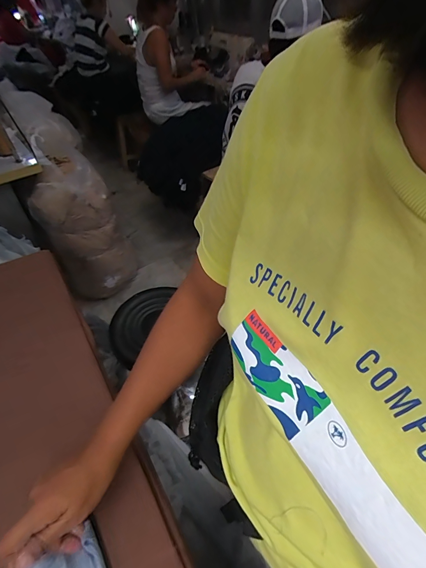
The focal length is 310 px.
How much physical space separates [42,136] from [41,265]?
1.175 metres

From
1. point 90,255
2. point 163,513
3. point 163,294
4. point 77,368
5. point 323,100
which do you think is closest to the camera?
point 323,100

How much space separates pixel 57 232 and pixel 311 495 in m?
1.410

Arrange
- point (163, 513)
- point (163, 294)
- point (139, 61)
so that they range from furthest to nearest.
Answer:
point (139, 61) > point (163, 294) > point (163, 513)

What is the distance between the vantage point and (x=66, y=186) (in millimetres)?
1290

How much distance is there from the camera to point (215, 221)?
301 millimetres

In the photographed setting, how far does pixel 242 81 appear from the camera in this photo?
4.257 ft

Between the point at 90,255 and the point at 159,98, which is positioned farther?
the point at 159,98

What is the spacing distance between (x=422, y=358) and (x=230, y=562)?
542 mm

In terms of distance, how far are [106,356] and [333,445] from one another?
111.2 centimetres

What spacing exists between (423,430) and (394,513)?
0.040m

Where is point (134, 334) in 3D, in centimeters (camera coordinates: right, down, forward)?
(-25.0, 16.3, 99.5)

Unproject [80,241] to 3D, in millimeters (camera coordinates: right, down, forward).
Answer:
(-604, -194, 1415)

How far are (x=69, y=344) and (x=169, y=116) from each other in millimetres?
1910

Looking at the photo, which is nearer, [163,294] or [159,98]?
[163,294]

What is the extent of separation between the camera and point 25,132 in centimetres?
145.8

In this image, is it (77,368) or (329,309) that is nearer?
(329,309)

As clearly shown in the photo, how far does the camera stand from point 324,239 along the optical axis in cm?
17.1

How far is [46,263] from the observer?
685 millimetres

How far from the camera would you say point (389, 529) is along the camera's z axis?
0.138m

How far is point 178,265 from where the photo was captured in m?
1.941

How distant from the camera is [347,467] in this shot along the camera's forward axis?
15.6 cm

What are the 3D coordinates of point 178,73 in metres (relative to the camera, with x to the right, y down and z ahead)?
(-0.231, -1.428, 2.103)
